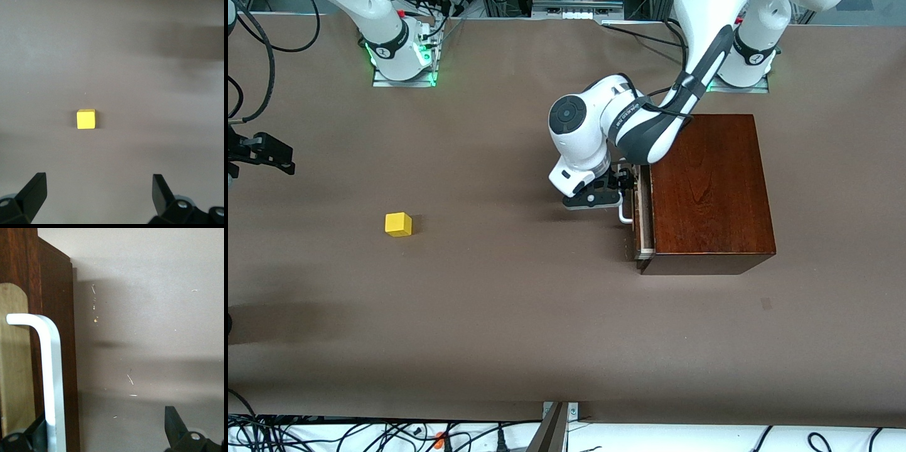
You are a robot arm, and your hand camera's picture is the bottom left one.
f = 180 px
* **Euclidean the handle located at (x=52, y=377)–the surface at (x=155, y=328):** 16 cm
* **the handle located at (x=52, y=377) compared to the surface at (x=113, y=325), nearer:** The handle located at (x=52, y=377)
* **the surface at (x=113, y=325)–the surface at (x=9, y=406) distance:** 16 cm
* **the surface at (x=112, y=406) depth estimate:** 28 cm
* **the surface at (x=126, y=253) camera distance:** 25 cm
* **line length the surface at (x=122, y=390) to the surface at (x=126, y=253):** 19 cm
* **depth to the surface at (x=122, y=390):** 27 cm
